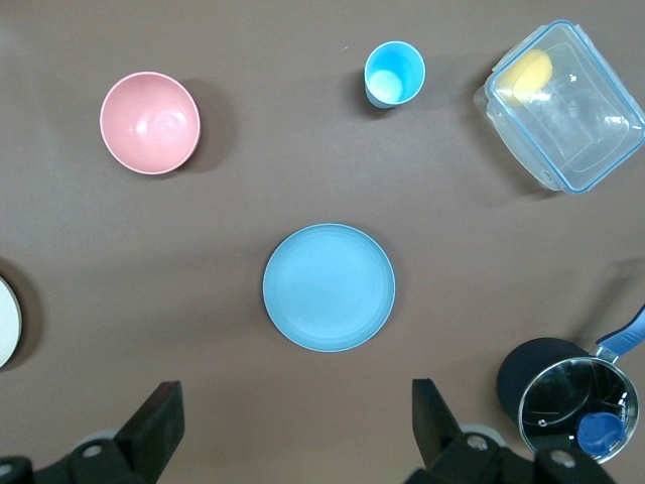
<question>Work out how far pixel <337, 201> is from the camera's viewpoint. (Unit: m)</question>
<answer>Its depth is about 0.590 m.</answer>
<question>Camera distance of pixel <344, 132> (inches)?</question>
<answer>Pixel <344, 132> sits about 22.7 in away.</answer>
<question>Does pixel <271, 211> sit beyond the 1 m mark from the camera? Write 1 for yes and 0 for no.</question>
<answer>0</answer>
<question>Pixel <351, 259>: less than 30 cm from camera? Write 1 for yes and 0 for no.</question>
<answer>0</answer>
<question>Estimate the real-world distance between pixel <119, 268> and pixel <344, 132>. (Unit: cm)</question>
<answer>Roughly 40.5 cm.</answer>
